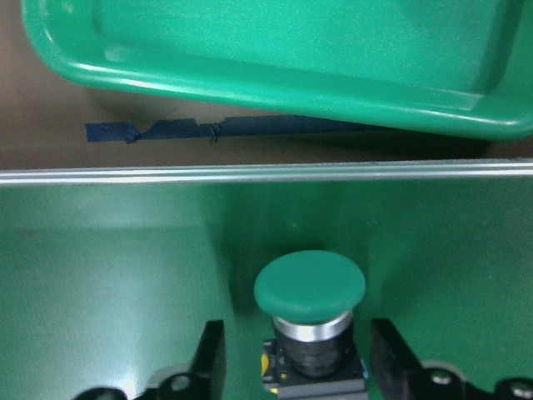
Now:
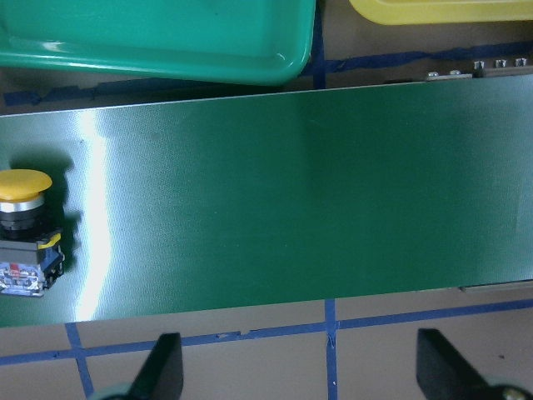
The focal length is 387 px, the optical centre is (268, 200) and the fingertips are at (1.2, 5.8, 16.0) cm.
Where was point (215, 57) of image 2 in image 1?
[411, 90]
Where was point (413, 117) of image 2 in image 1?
out of view
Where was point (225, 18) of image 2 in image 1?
[431, 33]
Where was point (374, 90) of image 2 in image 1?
out of view
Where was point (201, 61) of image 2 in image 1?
[395, 96]
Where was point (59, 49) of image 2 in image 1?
[179, 67]
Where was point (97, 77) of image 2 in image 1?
[225, 109]
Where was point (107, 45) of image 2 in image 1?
[246, 63]
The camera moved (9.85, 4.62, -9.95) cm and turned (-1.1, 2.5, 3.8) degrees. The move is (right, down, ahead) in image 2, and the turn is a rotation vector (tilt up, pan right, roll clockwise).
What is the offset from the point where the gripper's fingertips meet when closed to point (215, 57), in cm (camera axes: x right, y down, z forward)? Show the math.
Match in image 1: (411, 90)
Lens distortion: small
Corrected for the turn = (411, 90) rotated by (1.1, -2.5, -3.8) degrees = (385, 75)
Shift in x = 385 - 215 = 170 px
Pixels from centre = 385 - 268 = 117 px
Depth = (focal length * move right - pixels from centre * move ahead) / shift = (387 * 9.85 - 117 * (-9.95)) / 170 = (3811.95 - (-1164.15)) / 170 = 4976.1 / 170 = 29.3 cm
Right of the camera = (x - centre x) * depth / focal length = (215 - 268) * 29.3 / 387 = -4.0 cm
Down from the camera = (y - centre y) * depth / focal length = (57 - 200) * 29.3 / 387 = -10.8 cm
Offset = (right, down, depth) - fingertips = (-4.0, -10.8, 29.3) - (1.2, 5.8, 16.0) = (-5.2, -16.6, 13.3) cm
Between the fingers? no
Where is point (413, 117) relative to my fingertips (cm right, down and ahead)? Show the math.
Match in image 1: out of view, so can't triangulate
Depth by eye ~ 25.2 cm
Right of the camera = (x - centre x) * depth / focal length = (413 - 268) * 25.2 / 387 = 9.4 cm
Down from the camera = (y - centre y) * depth / focal length = (117 - 200) * 25.2 / 387 = -5.4 cm
Offset = (right, down, depth) - fingertips = (9.4, -5.4, 25.2) - (1.2, 5.8, 16.0) = (8.2, -11.2, 9.2) cm
Between the fingers? no
